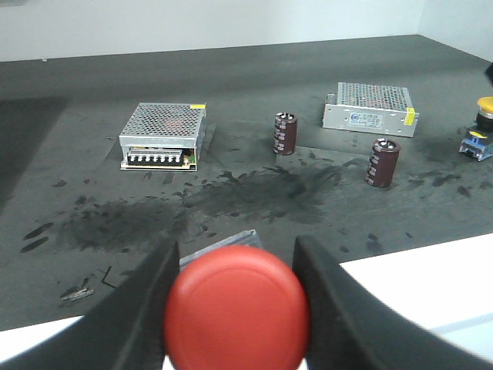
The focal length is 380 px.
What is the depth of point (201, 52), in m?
0.914
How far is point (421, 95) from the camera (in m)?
0.695
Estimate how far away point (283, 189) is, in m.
0.451
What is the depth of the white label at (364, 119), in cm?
54.1
